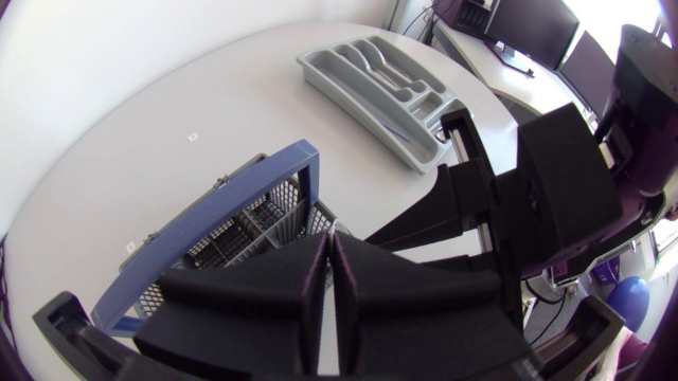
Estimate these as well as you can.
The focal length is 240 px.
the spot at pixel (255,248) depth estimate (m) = 0.22
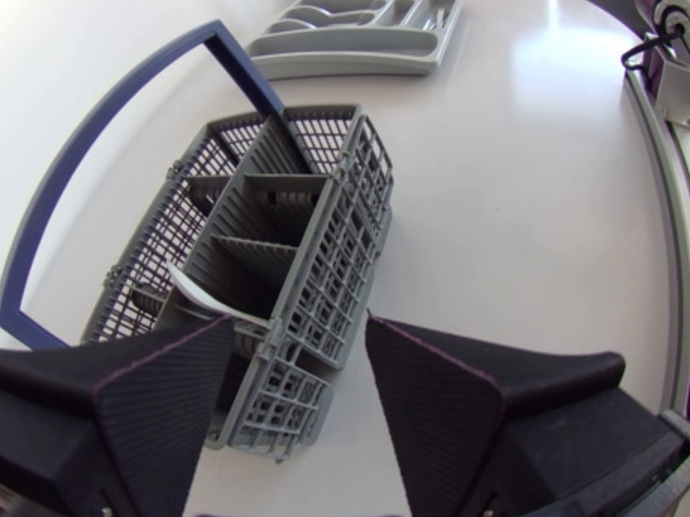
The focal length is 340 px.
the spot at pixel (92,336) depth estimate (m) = 0.20
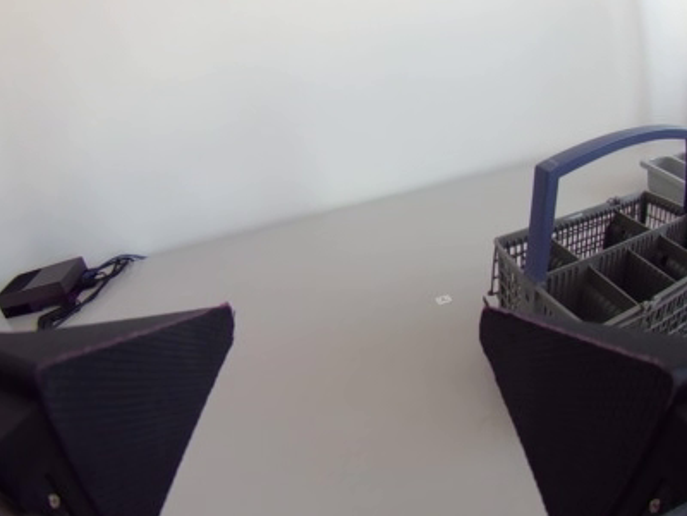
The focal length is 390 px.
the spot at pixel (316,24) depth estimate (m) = 0.64
